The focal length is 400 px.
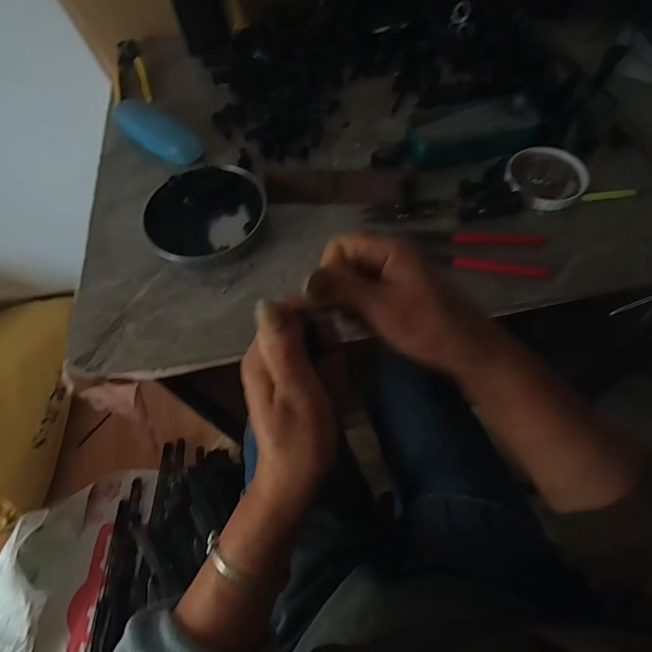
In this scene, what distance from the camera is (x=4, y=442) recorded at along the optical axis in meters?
1.039

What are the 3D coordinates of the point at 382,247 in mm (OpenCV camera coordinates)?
(33, -47, 235)

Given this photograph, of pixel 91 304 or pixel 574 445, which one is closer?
pixel 574 445

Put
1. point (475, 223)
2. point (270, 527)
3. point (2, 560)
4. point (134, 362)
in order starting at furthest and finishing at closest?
point (2, 560)
point (475, 223)
point (134, 362)
point (270, 527)

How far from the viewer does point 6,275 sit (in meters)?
1.517

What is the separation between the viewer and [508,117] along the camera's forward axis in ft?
1.688

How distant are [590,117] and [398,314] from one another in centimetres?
53.8

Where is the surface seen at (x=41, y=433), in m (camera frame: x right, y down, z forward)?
(-0.759, 0.288, 1.070)

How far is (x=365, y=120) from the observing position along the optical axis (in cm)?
56.5

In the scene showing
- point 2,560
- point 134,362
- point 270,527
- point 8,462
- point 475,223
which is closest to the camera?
point 270,527

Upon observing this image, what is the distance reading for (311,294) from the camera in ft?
0.743

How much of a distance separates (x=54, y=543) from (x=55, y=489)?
0.498ft

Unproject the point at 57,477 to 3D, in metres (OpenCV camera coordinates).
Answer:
(-0.772, 0.436, 1.150)

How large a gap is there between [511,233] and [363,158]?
0.697ft

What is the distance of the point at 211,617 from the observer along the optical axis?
0.225 metres

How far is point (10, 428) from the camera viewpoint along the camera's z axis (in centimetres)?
105.4

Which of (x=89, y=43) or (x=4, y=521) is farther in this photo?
(x=4, y=521)

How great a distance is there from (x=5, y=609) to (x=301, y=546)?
0.991 meters

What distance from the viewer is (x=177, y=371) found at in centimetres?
41.4

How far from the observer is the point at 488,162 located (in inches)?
19.71

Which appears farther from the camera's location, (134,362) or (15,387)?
(15,387)

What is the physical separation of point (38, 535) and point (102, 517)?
0.490 ft

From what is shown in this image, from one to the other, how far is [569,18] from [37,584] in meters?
1.704
